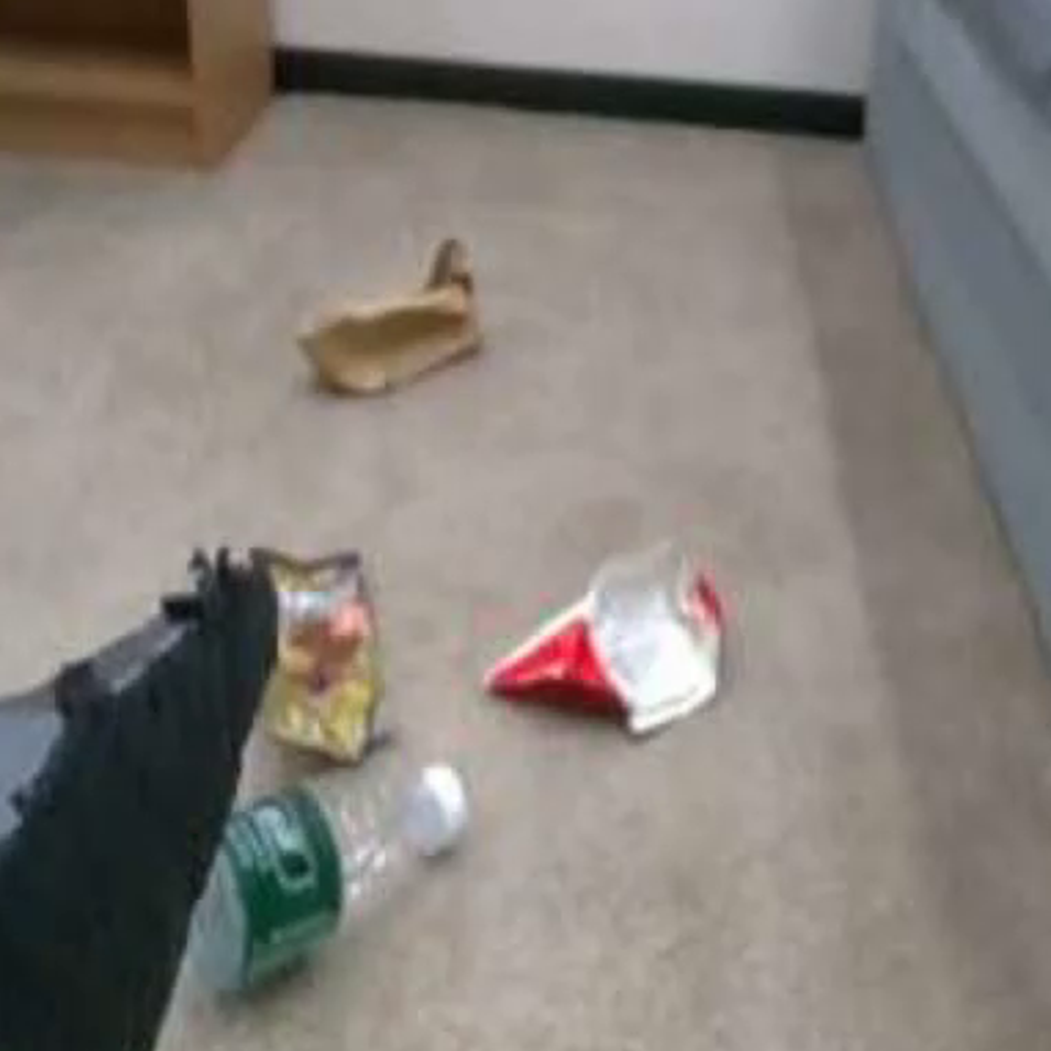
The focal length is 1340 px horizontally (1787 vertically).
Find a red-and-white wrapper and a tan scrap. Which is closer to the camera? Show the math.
Red-and-white wrapper: at (617, 636), depth ≈ 85.2 cm
Tan scrap: at (389, 334), depth ≈ 117.2 cm
Depths: 85.2 < 117.2
Closer to the camera: red-and-white wrapper
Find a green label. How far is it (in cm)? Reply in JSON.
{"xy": [317, 859], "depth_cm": 63.4}
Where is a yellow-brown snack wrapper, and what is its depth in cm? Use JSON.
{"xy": [323, 653], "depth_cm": 84.6}
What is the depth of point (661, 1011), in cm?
66.6
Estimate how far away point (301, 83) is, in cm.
184.9
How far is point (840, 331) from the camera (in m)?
1.359
